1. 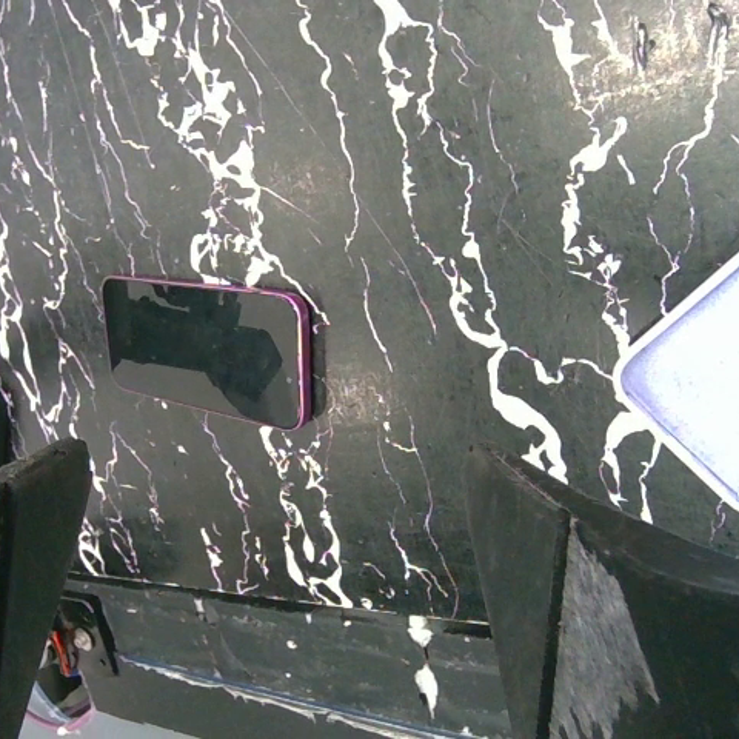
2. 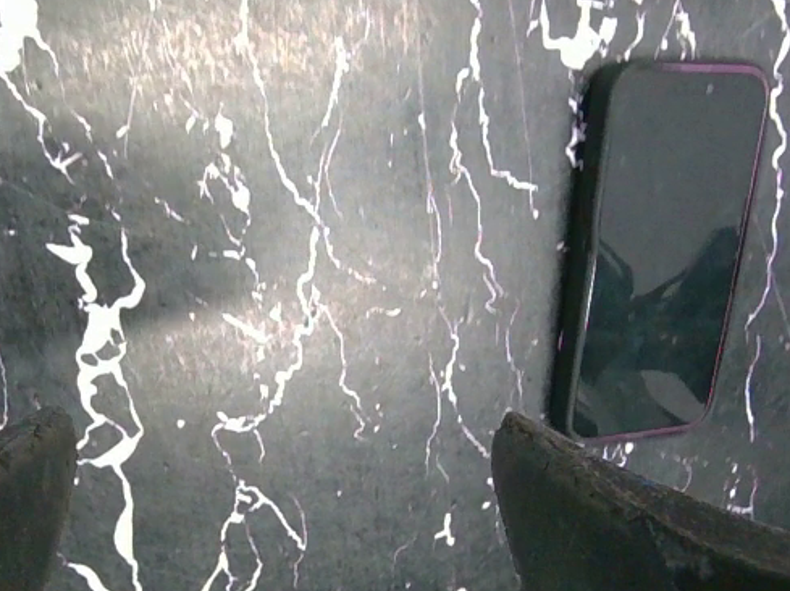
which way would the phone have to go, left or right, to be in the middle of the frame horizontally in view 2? Left
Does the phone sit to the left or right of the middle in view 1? Left
